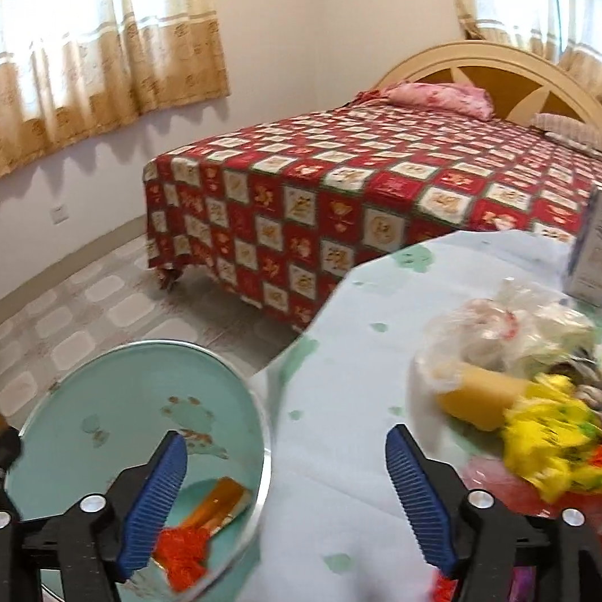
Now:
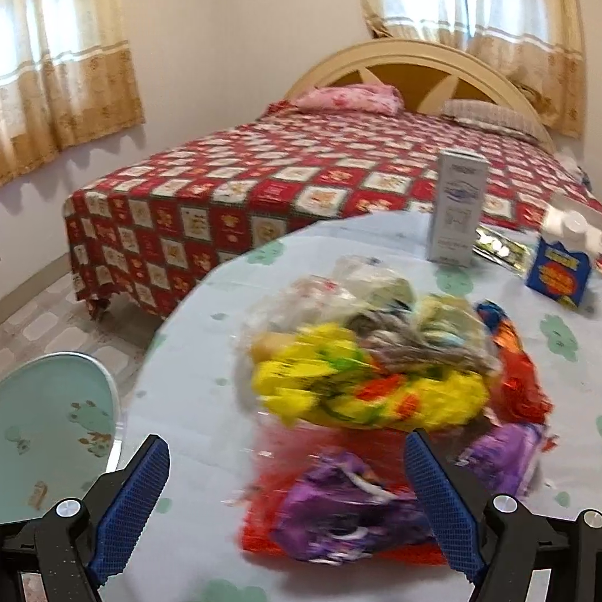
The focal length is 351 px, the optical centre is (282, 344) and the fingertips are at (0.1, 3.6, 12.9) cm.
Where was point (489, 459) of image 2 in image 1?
out of view
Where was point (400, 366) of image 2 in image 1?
out of view
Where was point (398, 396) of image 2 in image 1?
out of view
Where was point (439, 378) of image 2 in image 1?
out of view
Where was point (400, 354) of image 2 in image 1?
out of view
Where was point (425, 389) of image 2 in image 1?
out of view
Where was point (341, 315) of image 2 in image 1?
[530, 354]
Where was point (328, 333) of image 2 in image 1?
[562, 387]
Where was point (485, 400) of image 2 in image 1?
out of view
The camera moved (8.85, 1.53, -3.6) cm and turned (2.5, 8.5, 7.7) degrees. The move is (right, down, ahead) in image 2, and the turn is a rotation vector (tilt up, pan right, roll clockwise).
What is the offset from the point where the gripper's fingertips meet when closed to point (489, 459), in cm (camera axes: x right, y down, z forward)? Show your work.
In image 1: out of view, so can't triangulate
Depth ≈ 14.1 cm
Right of the camera ≈ 10.0 cm
Down from the camera ≈ 5.5 cm
Offset = (right, down, depth) − fingertips = (10.0, 5.5, 14.1) − (0.1, 3.6, 12.9) = (9.9, 1.9, 1.2) cm
If I closed now, would that point be between the fingertips? no
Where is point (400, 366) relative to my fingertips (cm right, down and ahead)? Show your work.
In image 1: out of view, so can't triangulate
Depth ≈ 15.7 cm
Right of the camera ≈ 5.5 cm
Down from the camera ≈ 1.1 cm
Offset = (right, down, depth) − fingertips = (5.5, 1.1, 15.7) − (0.1, 3.6, 12.9) = (5.4, -2.5, 2.8) cm
If I closed now, would that point be between the fingertips? no
